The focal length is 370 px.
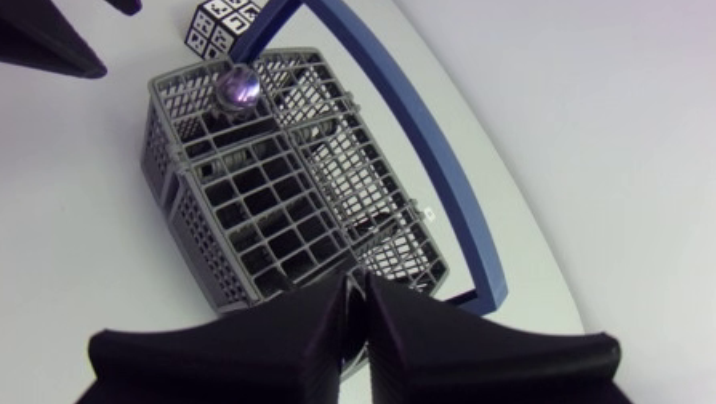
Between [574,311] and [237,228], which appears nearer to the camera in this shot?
[237,228]

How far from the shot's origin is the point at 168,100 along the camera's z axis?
0.197 m

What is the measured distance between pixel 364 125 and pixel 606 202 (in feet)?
1.751

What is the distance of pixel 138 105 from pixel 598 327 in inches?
36.23

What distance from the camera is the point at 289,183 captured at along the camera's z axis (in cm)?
22.8

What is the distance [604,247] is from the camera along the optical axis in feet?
1.940

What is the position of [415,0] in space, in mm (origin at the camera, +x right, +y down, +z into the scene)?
(112, -389, 624)

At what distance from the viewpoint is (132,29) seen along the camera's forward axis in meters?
0.309

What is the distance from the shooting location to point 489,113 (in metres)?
0.641

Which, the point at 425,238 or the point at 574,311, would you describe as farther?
the point at 574,311

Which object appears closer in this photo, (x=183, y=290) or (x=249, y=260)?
(x=249, y=260)

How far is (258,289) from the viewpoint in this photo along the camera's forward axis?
0.624 ft

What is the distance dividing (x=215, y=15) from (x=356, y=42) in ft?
0.758

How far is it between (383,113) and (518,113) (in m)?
0.282

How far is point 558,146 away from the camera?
582 mm

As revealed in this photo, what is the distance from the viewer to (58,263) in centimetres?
21.3

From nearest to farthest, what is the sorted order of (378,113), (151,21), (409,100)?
1. (409,100)
2. (151,21)
3. (378,113)

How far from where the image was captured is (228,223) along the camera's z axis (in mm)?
199

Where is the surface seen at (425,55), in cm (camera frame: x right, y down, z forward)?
(12.3, -26.7, 62.1)

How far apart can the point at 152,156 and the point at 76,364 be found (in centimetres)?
17.7

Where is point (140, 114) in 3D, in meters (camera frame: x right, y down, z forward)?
(-0.206, -0.080, 0.293)

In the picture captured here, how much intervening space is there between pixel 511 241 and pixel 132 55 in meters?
0.603

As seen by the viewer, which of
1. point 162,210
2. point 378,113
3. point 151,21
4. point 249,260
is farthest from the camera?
point 378,113
